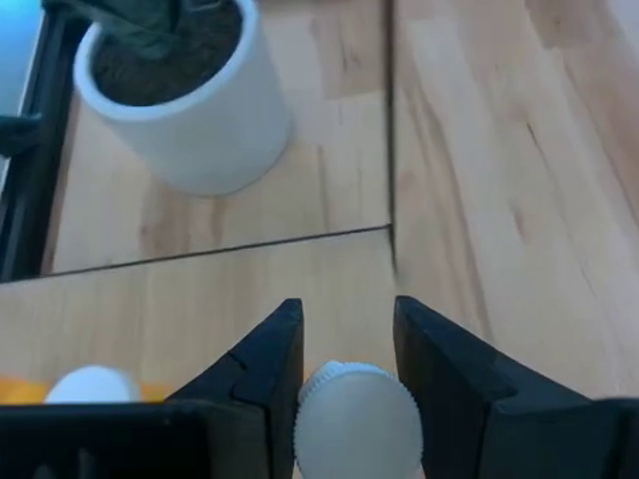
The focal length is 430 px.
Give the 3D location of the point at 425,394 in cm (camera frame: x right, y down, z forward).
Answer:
(2.0, 2.9, 8.0)

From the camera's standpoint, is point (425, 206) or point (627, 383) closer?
point (627, 383)

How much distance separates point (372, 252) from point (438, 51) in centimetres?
15.9

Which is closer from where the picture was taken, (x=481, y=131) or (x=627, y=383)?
(x=627, y=383)

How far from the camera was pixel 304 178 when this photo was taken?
0.812ft

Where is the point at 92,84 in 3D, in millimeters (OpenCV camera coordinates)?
(-107, -73, 199)

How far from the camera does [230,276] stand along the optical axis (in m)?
0.182

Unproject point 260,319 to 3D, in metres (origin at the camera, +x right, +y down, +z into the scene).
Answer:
(-0.024, 0.032, 0.172)

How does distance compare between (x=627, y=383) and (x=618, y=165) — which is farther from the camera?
(x=618, y=165)

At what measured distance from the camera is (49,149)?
272mm

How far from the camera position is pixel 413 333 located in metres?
0.086

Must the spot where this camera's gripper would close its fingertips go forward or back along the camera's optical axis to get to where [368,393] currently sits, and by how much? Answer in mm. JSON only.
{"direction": "back", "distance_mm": 33}

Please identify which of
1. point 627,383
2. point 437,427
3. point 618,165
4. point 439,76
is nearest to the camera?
point 437,427

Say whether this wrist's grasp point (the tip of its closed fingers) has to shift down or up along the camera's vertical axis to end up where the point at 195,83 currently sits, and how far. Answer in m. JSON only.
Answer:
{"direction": "up", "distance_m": 0.091}

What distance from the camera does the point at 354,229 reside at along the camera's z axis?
0.227 m

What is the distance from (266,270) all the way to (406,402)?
0.111 metres

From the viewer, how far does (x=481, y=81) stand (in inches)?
9.94

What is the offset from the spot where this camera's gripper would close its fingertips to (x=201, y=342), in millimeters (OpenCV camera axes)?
(-54, 21, 62)

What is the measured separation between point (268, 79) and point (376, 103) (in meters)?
0.074

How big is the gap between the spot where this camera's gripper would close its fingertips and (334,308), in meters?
0.060

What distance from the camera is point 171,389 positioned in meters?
0.163

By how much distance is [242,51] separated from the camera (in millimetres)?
190

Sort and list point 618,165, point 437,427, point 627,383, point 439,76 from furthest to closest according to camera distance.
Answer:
point 439,76
point 618,165
point 627,383
point 437,427

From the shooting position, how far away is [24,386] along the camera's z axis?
164mm

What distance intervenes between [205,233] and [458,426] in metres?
0.198

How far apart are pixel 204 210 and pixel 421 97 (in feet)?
0.469

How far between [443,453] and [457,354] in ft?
0.056
